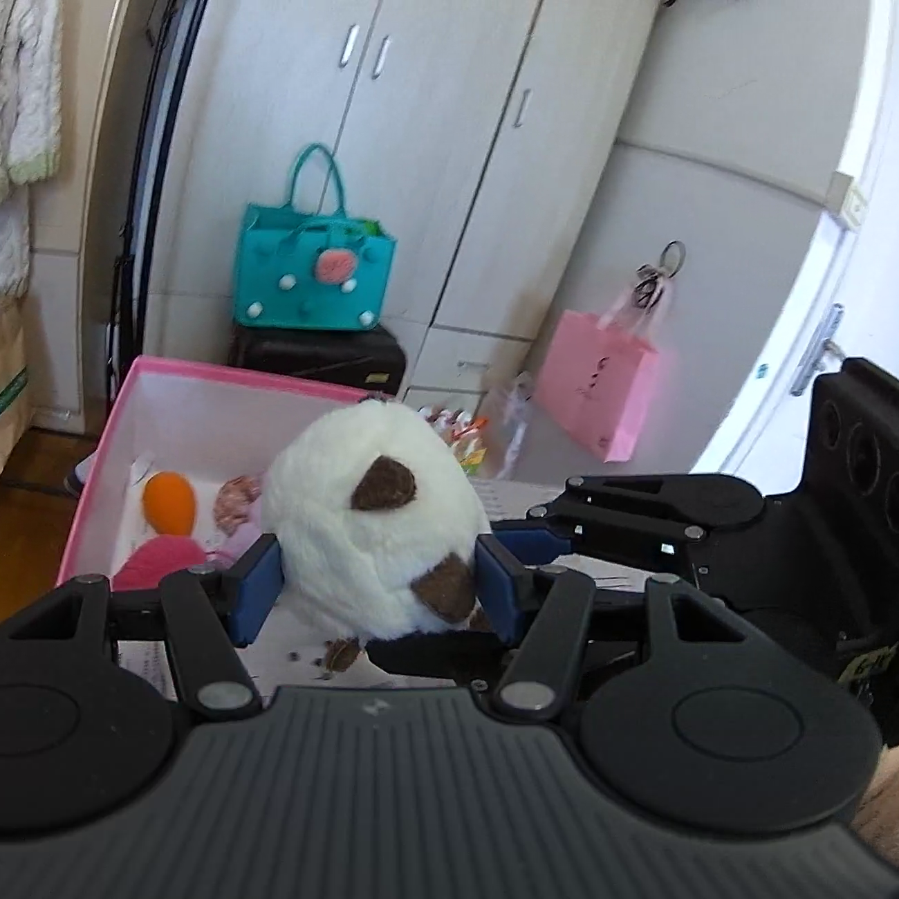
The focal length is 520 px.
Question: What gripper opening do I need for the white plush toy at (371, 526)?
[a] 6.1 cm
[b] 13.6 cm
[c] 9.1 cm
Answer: a

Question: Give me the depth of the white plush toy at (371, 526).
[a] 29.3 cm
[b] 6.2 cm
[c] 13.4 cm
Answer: c

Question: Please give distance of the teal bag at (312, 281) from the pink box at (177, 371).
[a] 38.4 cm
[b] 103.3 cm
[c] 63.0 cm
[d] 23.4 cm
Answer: c

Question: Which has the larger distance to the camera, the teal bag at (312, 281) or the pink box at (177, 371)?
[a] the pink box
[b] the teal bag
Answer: b

